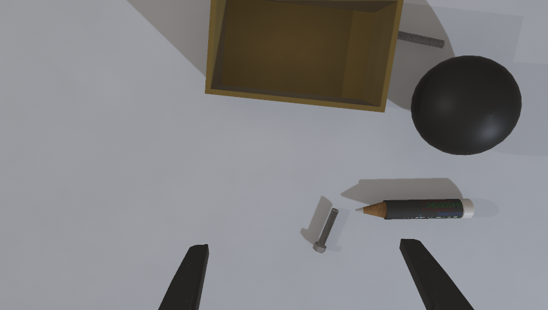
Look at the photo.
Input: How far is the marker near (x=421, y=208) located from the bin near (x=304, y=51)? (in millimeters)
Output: Roughly 150 mm in a straight line.
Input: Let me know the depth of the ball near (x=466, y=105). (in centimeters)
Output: Depth: 23 cm.
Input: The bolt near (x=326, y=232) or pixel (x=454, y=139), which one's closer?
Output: Pixel (x=454, y=139) is nearer.
